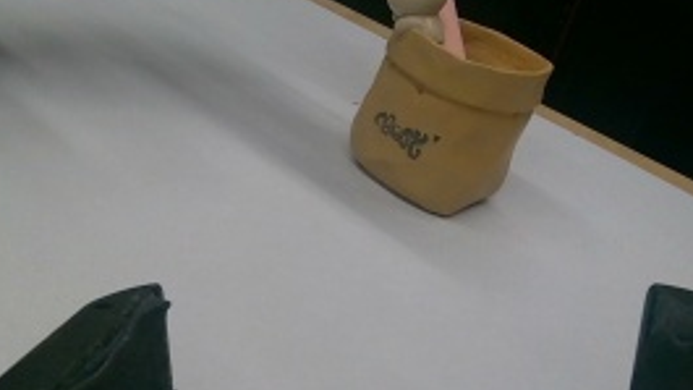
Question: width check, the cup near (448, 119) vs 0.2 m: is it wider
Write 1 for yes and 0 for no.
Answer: 0

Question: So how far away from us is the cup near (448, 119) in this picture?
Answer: around 0.259 m

